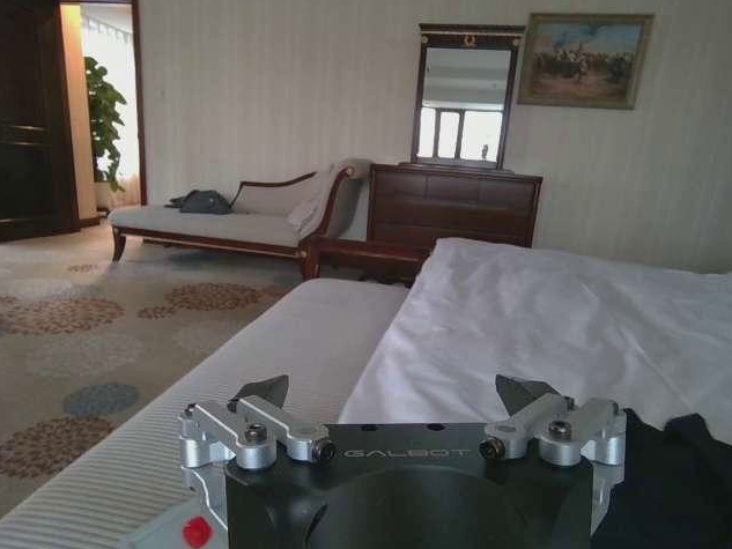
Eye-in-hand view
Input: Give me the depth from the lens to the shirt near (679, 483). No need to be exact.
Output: Approx. 38 centimeters
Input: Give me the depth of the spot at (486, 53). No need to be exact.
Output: Approx. 322 centimeters
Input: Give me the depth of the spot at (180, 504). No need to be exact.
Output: Approx. 60 centimeters
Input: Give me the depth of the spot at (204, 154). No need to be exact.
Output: Approx. 383 centimeters
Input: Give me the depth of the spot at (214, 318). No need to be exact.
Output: Approx. 247 centimeters
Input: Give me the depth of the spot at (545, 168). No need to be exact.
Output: Approx. 335 centimeters
